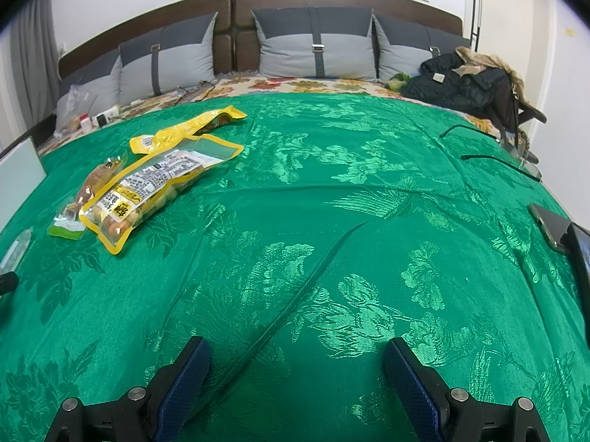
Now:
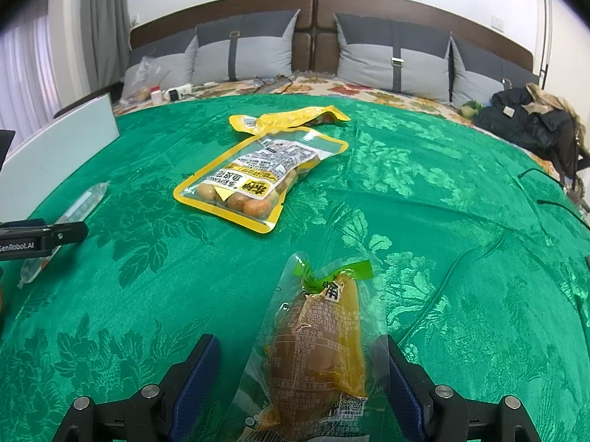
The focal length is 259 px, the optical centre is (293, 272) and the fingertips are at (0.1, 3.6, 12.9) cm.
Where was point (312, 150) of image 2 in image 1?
[198, 160]
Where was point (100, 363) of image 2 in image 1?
[33, 392]
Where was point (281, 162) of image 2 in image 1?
[153, 180]
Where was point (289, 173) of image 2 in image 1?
[159, 190]
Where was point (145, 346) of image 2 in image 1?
[60, 373]
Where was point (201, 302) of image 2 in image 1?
[93, 328]
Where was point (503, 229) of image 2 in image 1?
[408, 194]
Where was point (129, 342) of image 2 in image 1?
[49, 371]
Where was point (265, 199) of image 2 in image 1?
[124, 221]
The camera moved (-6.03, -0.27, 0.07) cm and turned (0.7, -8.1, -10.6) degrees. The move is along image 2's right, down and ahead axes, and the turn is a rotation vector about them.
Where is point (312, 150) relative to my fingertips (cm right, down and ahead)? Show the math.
Same point in image 1: (198, 160)
Lens distortion: too large to triangulate
Depth ≈ 22.0 cm
Right of the camera ≈ 1.7 cm
Down from the camera ≈ -11.2 cm
From the fingertips = (right, down, depth) - fingertips = (1.7, -11.2, 22.0) - (0.1, 3.6, 12.9) = (1.6, -14.8, 9.1) cm
If I closed now, would that point be between the fingertips? no
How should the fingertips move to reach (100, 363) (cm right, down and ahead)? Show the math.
Same point in image 1: (33, 392)
Lens distortion: too large to triangulate
Depth ≈ 11.4 cm
Right of the camera ≈ -11.5 cm
Down from the camera ≈ 5.4 cm
From the fingertips = (right, down, depth) - fingertips = (-11.5, 5.4, 11.4) - (0.1, 3.6, 12.9) = (-11.6, 1.8, -1.5) cm
If I closed now, would that point be between the fingertips? no
